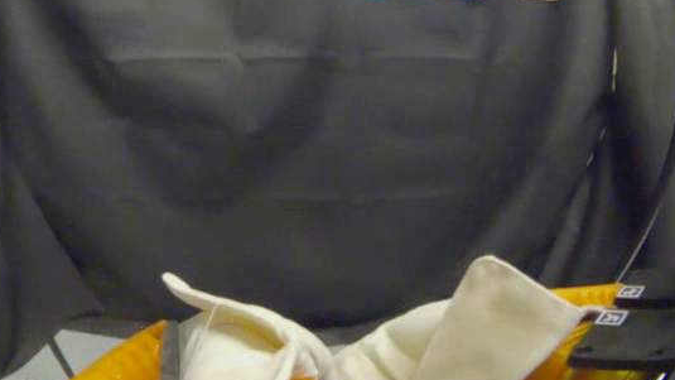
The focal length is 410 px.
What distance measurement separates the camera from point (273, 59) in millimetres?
866

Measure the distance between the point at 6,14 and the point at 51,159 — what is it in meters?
0.474

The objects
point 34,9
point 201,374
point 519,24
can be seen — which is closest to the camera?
point 201,374

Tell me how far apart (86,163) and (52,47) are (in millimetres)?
357

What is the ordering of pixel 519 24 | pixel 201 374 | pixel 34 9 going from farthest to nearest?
pixel 519 24
pixel 34 9
pixel 201 374

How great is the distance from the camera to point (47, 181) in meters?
0.848

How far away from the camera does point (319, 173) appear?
983mm

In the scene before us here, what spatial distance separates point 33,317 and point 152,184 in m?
0.634

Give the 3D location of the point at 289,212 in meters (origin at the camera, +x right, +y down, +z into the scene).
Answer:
(-0.118, 0.064, 1.007)

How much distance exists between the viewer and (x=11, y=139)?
2.592ft

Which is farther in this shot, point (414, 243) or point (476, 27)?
point (414, 243)

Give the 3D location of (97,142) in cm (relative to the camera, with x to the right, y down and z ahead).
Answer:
(-57.4, -12.1, 84.0)

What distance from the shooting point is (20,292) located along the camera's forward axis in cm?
85.7

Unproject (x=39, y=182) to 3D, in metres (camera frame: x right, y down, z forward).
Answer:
(-0.765, 0.005, 0.846)

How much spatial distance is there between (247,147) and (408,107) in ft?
1.338

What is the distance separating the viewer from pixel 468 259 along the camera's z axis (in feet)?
4.011

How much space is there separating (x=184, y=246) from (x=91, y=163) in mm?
349

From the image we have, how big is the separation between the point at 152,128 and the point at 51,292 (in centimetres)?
68.1

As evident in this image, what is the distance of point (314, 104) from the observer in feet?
3.019

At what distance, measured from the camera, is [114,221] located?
93.0cm

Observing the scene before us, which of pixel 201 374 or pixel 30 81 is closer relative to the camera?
pixel 201 374

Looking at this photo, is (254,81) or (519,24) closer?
(254,81)

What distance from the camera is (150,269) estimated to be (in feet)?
3.305
